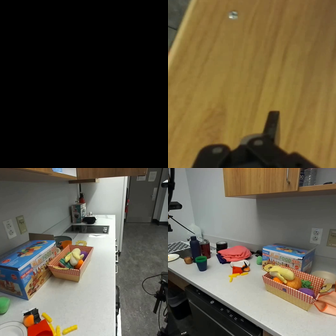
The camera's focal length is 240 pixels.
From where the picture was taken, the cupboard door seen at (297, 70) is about 271 mm away.
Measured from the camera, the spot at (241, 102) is 234 mm away.
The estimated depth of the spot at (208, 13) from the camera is 230 mm.
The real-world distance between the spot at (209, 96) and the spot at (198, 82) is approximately 15 mm.
